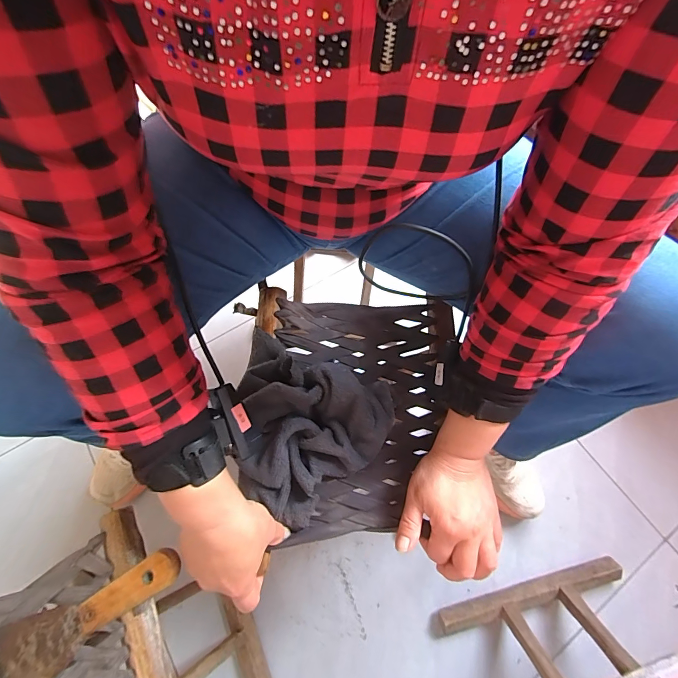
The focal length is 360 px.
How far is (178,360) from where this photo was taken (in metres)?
0.26

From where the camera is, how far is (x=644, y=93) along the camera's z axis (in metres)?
0.16

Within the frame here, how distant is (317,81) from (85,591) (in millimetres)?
465

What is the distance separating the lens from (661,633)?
58.4cm

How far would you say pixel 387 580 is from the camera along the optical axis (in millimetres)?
614

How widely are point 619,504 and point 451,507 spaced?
562 millimetres

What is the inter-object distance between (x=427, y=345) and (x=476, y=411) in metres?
0.15

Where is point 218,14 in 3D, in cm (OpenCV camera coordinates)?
(-4.9, -13.2, 14.6)

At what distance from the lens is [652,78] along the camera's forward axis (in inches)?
6.27

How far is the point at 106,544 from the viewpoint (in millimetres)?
352

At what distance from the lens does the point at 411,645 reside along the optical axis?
22.83 inches

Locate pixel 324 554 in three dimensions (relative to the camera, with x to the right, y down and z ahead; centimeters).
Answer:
(-2.6, 37.4, 62.1)

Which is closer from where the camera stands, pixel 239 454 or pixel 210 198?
pixel 239 454

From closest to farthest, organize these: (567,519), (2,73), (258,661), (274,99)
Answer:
(2,73) → (274,99) → (258,661) → (567,519)

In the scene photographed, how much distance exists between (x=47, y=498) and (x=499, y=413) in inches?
31.74

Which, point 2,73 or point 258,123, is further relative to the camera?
point 258,123

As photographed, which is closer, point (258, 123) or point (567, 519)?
point (258, 123)

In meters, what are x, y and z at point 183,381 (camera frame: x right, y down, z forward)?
(-0.115, 0.031, 0.265)

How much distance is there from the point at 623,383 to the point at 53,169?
41.7cm

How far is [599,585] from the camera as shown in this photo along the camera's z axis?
0.59 m

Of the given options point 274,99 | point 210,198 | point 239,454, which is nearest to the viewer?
point 274,99

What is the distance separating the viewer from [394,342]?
461 mm
